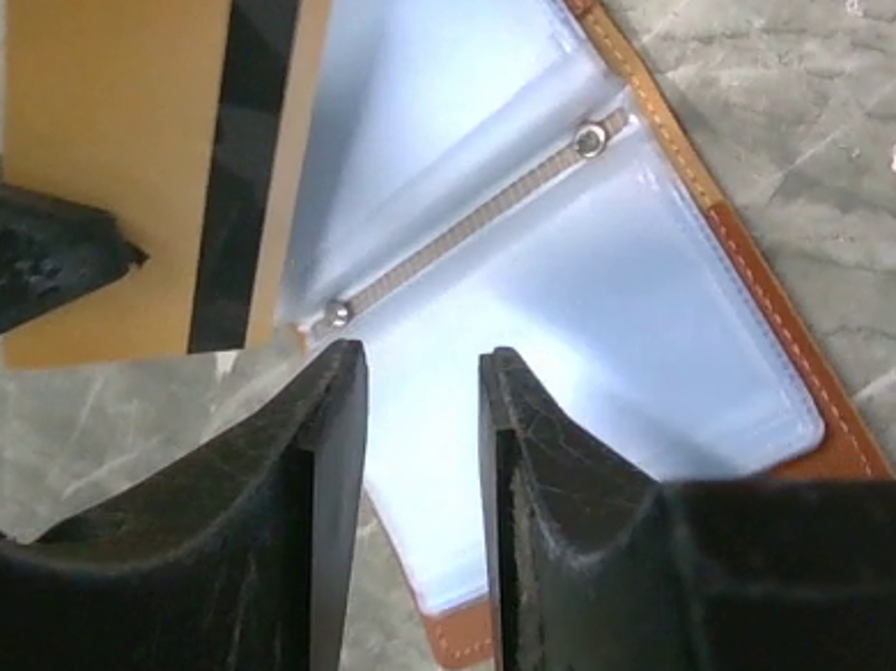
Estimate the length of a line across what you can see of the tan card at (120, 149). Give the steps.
Physical size ≈ 5.2 cm
Opposite edges: (3, 147), (302, 154)
Apparent size = √((302 - 3)² + (154 - 147)²) = 299 px
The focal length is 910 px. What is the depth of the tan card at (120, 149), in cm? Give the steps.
Distance from the camera = focal length · physical size / apparent size = 910 · 5.2 / 299 = 15.8 cm
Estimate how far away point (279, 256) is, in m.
0.188
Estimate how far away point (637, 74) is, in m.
0.167
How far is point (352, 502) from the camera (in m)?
0.140
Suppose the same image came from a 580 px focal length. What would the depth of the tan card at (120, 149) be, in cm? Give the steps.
Distance from the camera = focal length · physical size / apparent size = 580 · 5.2 / 299 = 10.1 cm
